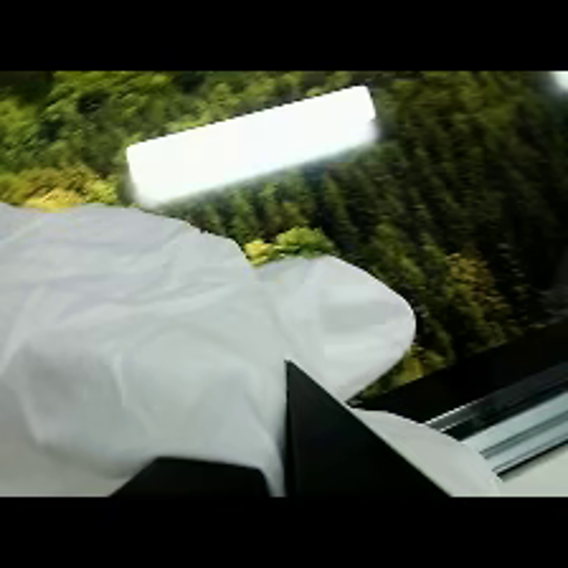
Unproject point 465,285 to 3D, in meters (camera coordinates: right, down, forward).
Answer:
(0.164, -0.007, 0.500)

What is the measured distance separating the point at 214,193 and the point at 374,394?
7.89 inches

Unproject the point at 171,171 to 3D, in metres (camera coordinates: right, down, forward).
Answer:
(-0.073, -0.096, 0.476)

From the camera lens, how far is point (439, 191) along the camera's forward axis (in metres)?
0.510

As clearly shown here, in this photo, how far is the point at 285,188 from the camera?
1.602ft

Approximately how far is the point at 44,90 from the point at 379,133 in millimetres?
270

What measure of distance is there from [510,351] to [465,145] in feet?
0.583

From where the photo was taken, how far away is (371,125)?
0.509 meters

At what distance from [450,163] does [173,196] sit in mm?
234

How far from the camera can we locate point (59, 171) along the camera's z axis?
0.464 metres

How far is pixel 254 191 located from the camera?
1.587ft

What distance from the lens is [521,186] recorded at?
523 millimetres

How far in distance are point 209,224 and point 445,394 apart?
228 mm

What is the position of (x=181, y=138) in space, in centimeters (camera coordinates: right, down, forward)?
(-6.6, -12.3, 48.2)

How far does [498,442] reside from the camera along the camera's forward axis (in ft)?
1.565

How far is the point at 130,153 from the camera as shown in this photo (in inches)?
18.64

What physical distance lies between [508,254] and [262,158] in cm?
22.1

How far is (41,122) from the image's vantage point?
0.467 metres
